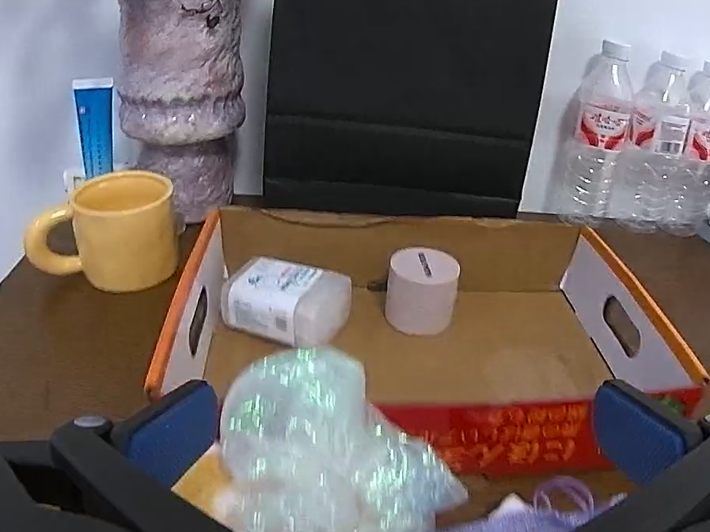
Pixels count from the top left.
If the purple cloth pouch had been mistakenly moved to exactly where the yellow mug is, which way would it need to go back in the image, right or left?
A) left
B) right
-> B) right
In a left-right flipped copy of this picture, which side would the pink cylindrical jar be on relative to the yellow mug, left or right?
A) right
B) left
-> B) left
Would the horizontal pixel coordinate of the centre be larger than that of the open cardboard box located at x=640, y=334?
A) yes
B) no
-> B) no
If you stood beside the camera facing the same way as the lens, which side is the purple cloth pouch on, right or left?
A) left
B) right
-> B) right
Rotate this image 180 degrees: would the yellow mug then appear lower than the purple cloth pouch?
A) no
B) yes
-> B) yes
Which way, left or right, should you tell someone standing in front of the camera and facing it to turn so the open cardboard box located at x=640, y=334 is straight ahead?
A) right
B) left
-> B) left
